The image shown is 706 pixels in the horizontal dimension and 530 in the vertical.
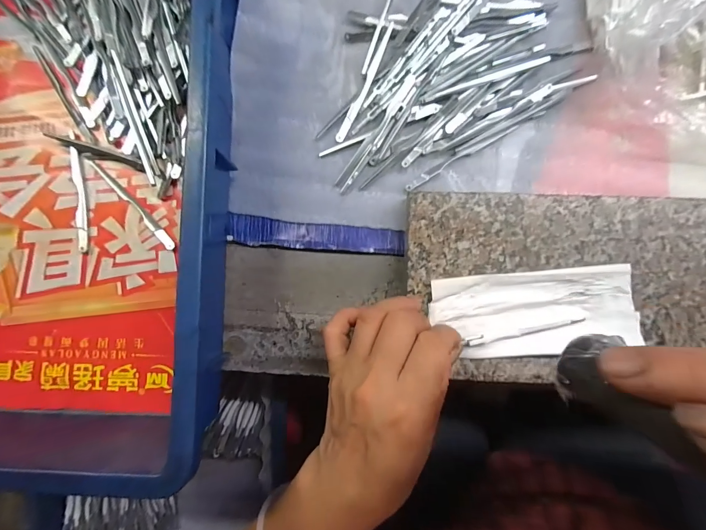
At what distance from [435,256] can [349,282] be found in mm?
73

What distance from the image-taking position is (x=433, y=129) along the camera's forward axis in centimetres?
26.3

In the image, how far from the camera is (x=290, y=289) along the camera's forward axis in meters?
0.27

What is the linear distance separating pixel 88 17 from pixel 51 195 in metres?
0.15

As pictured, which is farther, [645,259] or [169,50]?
[169,50]

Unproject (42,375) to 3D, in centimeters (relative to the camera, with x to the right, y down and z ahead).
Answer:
(-24.9, 8.8, 26.4)

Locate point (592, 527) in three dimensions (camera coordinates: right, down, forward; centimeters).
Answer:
(18.2, 20.0, 25.2)

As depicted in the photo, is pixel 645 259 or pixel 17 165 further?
pixel 17 165

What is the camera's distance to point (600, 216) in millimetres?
234

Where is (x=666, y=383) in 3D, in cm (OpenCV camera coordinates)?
(9.0, 3.4, 9.5)

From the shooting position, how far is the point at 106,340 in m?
0.27

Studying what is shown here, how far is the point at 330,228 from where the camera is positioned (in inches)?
10.64

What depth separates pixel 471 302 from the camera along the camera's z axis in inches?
9.09

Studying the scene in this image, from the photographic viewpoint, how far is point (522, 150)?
0.27 m

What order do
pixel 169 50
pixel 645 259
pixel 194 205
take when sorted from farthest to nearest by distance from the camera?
pixel 169 50
pixel 645 259
pixel 194 205

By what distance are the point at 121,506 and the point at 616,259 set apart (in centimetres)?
58.6

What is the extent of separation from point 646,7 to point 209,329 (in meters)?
0.36

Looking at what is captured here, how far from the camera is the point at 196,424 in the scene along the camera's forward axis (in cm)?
19.2

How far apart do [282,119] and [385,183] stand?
10.2cm

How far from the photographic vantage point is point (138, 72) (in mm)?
260

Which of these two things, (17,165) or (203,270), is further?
(17,165)

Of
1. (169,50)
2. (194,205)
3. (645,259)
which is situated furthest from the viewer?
(169,50)

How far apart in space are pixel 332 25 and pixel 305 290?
0.746 ft
